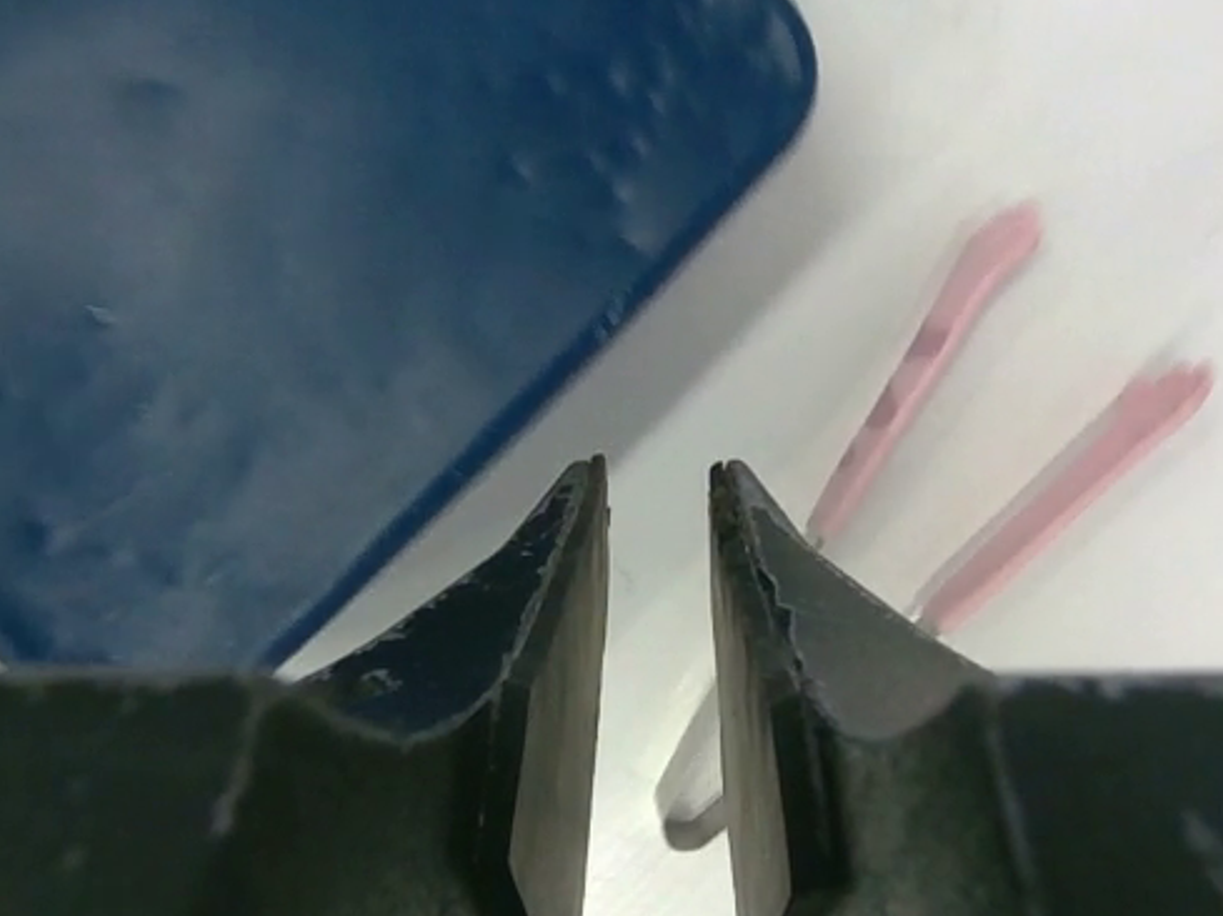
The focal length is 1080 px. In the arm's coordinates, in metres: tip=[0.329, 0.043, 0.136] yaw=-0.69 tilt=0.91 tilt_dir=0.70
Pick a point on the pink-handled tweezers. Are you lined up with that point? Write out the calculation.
Pink-handled tweezers: at (1161, 399)
Where the gripper would land, going straight down: (550, 429)
Gap right in the picture: about 0.165 m
Gap up in the picture: about 0.007 m
Picture right, in the arm's axes = (cos(yaw), sin(yaw)) = (cos(-0.69), sin(-0.69)) = (0.771, -0.637)
Picture up, in the arm's axes = (-sin(yaw), cos(yaw)) = (0.637, 0.771)
Move = gap right * picture right + gap up * picture up = 0.165 * (0.771, -0.637) + 0.007 * (0.637, 0.771) = (0.132, -0.100) m
New position = tip + move = (0.329, 0.043) + (0.132, -0.100) = (0.461, -0.057) m
Distance to move = sqrt(0.132^2 + (-0.100)^2) = 0.166 m
Lined up (within 0.02 m)? 0.166 >= 0.02, so no
